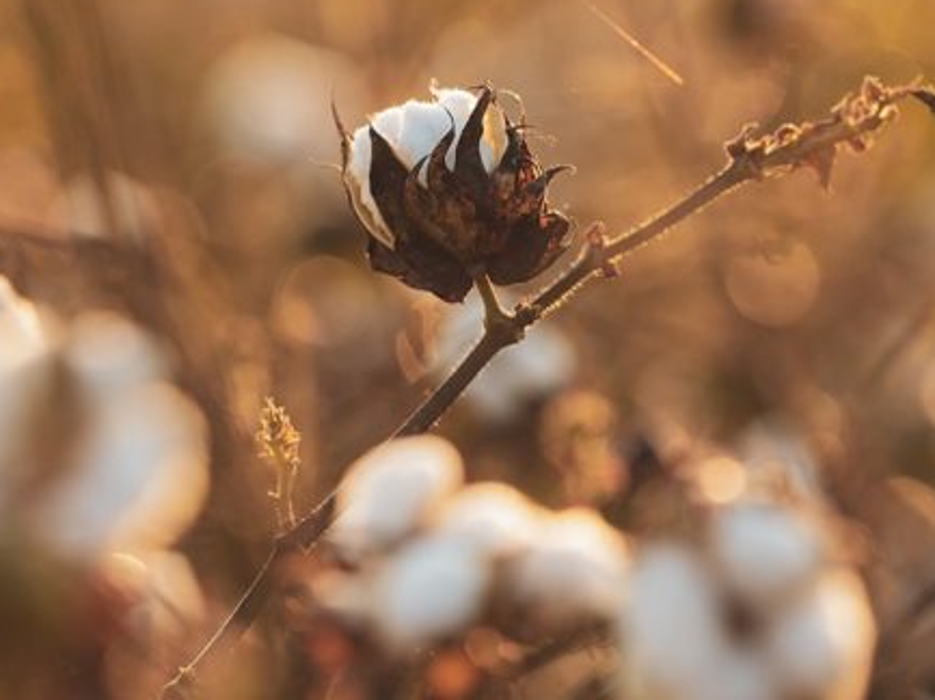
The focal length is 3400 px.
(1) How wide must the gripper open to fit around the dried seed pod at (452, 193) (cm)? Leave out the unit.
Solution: 3.7
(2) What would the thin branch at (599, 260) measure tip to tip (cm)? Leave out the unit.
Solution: 17.8
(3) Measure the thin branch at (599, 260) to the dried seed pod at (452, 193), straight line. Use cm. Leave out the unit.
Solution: 3.6
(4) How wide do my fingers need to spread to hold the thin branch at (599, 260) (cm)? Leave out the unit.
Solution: 0.3
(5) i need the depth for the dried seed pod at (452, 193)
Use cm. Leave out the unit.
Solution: 64.7
